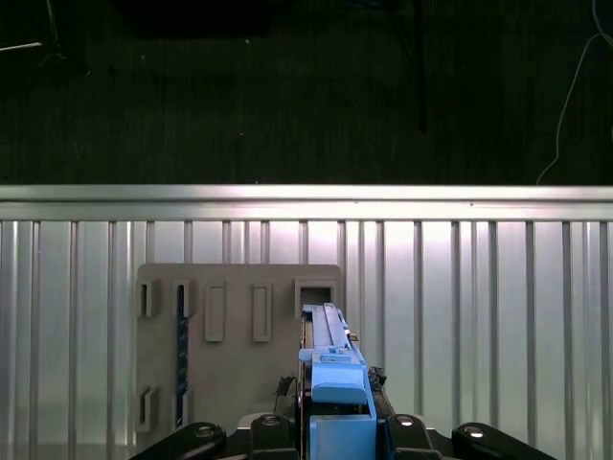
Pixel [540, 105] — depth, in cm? Close to 122.6 cm.
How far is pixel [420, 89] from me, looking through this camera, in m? The depth is 1.210 m.
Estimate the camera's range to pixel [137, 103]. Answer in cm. About 121.1 cm from the camera.
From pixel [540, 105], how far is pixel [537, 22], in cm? Somewhere around 27.6 cm.
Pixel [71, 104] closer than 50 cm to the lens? no
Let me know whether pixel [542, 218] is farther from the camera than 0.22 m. yes
